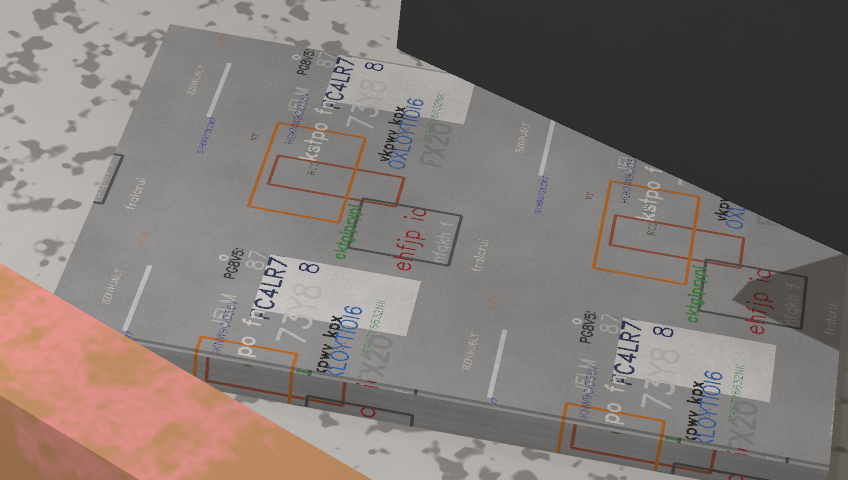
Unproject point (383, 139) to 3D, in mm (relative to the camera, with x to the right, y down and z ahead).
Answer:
(-11, -28, 801)

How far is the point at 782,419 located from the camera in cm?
72.5

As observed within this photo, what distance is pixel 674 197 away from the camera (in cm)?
79.2

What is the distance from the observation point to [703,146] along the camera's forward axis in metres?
0.609

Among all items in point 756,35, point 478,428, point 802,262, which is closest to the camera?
point 756,35

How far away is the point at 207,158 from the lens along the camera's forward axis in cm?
78.7

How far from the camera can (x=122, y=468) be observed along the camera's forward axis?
36.9 cm

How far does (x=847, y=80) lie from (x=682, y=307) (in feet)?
0.606

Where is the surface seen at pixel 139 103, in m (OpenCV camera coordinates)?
(-0.080, -0.038, 0.804)

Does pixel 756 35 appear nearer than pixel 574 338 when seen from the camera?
Yes

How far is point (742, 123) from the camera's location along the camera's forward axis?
1.967 feet

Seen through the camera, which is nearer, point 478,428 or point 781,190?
point 781,190

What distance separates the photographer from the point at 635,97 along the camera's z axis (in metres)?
0.612

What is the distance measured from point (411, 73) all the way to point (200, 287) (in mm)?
116

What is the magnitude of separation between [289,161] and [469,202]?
0.051 m

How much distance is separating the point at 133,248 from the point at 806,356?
0.179 m

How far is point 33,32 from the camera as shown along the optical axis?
846mm

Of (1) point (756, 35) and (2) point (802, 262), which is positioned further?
(2) point (802, 262)

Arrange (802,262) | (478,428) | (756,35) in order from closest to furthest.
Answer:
(756,35) → (478,428) → (802,262)

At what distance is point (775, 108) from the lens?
23.33 inches

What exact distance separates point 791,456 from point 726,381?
30 mm

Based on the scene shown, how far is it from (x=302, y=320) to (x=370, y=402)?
3.0 cm

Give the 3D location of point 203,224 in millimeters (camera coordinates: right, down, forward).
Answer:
(-59, -4, 764)
